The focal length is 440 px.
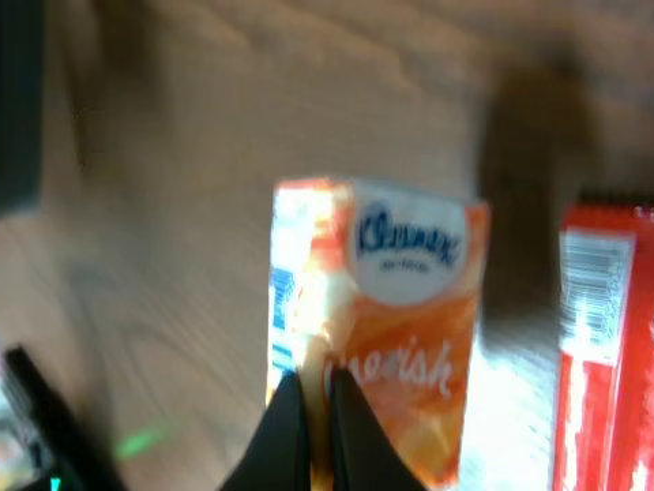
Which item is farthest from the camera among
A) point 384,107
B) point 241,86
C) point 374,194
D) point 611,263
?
point 241,86

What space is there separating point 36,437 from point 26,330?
117 millimetres

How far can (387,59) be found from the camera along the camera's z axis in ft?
0.506

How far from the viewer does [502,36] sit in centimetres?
13.1

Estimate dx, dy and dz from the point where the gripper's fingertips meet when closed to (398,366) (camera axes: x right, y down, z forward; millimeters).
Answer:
(20, -8, 3)

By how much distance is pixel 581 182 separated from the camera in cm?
12.6

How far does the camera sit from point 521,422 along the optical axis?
5.85 inches

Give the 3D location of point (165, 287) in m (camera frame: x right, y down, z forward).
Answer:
(-0.101, 0.026, 0.272)

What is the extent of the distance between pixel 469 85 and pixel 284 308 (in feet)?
0.311

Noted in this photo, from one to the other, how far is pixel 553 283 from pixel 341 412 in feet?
0.302

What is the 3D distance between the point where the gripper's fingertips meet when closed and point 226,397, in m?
0.174

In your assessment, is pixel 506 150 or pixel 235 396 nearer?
pixel 506 150

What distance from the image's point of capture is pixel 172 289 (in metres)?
0.267

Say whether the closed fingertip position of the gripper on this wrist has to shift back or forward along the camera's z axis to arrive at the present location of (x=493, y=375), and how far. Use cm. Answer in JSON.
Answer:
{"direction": "forward", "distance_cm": 5.6}

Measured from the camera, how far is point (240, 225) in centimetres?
21.8

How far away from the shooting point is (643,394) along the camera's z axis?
0.116 metres

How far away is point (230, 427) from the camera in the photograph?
255 millimetres

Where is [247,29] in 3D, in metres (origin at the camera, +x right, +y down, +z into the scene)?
(-0.035, -0.095, 0.192)

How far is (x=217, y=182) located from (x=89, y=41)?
5.93 inches

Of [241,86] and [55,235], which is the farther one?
[55,235]

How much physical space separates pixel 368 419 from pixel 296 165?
135mm

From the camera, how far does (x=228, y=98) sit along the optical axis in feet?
0.679

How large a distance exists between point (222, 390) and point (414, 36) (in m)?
0.207

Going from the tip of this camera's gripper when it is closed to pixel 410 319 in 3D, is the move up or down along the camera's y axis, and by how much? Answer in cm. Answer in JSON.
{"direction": "up", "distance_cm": 1.8}

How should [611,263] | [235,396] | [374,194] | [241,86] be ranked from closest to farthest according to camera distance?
[374,194]
[611,263]
[241,86]
[235,396]

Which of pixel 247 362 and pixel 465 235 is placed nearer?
pixel 465 235

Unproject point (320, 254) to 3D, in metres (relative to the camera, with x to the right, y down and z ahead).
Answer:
(-0.001, 0.002, 0.088)
